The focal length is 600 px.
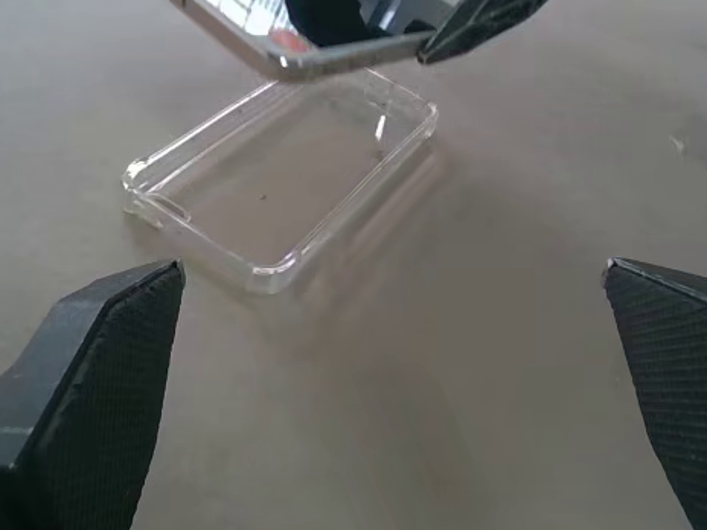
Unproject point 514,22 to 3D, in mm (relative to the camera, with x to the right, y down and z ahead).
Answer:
(56, -85, 207)

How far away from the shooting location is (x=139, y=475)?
3.10 inches

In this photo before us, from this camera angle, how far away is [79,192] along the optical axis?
0.590 ft

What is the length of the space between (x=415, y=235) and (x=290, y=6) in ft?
0.283

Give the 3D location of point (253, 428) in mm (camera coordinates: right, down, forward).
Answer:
(-24, 39, 145)

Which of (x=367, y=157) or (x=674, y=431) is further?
(x=367, y=157)

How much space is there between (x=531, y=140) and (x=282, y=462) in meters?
0.172

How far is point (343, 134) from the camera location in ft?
0.734

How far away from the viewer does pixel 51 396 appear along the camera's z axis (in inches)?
2.39

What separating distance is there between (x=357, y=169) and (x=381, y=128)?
0.026 metres

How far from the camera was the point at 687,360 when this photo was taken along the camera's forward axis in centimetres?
7.9

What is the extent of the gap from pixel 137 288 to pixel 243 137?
0.454ft

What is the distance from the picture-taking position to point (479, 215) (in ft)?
0.704

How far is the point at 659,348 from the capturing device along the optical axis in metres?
0.086

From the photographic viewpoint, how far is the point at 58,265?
6.35 inches

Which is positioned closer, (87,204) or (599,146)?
(87,204)

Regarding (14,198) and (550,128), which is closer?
(14,198)
